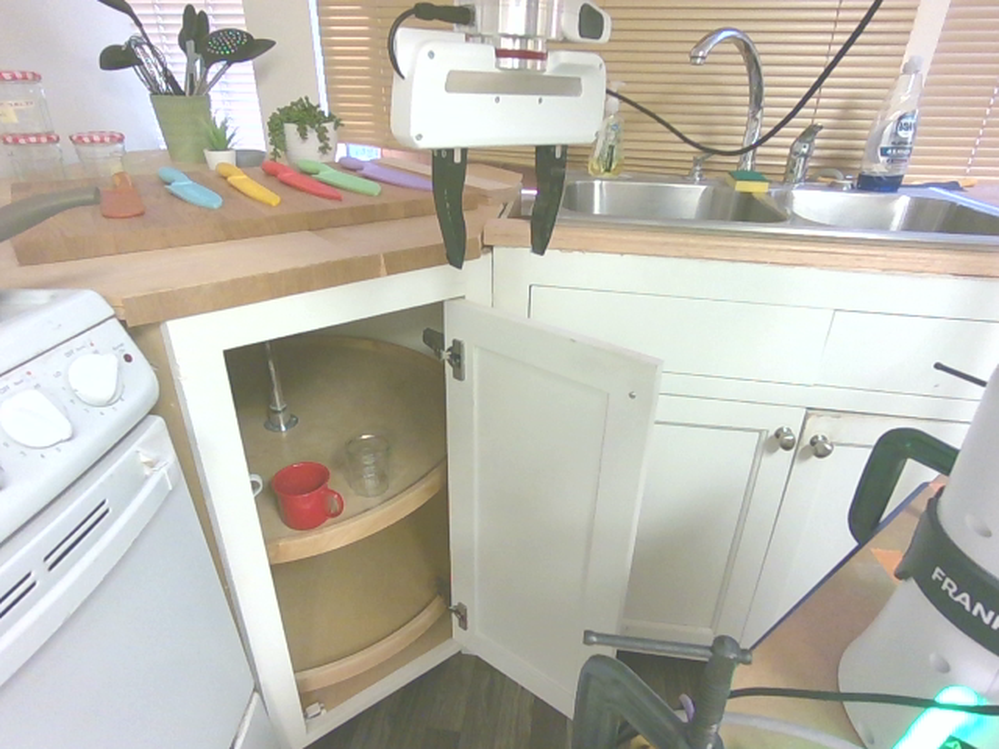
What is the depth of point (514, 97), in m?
0.483
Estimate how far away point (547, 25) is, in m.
0.447
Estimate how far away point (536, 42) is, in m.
0.461
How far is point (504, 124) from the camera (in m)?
0.487
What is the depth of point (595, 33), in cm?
48.8
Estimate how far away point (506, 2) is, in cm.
43.1
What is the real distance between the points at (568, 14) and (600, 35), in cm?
4.3
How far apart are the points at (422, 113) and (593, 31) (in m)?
0.163
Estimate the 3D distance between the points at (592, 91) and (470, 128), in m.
0.130
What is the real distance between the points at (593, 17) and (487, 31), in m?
0.098
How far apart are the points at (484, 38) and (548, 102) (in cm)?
7.5
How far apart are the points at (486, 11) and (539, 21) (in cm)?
3.9
